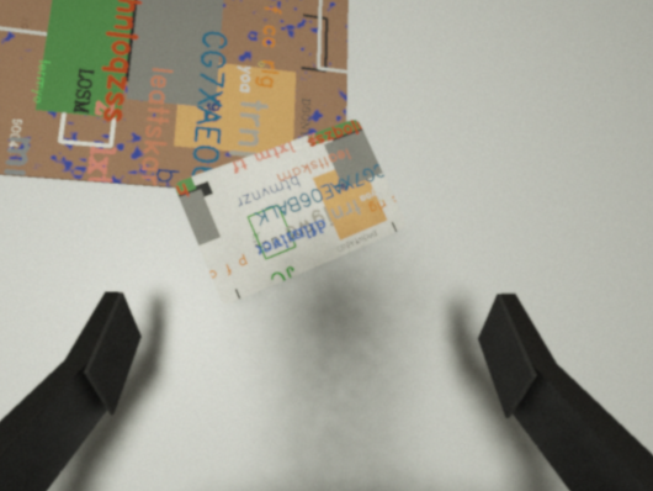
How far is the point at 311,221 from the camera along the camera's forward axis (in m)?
0.18

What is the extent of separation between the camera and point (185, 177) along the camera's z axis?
0.568ft

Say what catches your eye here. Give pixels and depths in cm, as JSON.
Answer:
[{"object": "card", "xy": [288, 209], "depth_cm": 18.0}]

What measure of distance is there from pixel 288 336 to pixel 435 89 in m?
0.14

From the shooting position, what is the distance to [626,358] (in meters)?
0.21

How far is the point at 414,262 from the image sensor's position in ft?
0.63

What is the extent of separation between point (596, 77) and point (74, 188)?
0.26m

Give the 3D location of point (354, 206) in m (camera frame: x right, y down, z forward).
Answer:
(0.012, -0.017, 0.187)

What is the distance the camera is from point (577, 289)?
8.21 inches

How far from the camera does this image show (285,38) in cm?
19.2

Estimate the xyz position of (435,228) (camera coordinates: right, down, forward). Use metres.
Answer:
(0.049, -0.008, 0.197)

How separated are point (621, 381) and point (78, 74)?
0.898 ft

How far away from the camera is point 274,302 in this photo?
0.577ft

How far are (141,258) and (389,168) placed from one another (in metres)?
0.11

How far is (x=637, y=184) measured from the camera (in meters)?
0.23
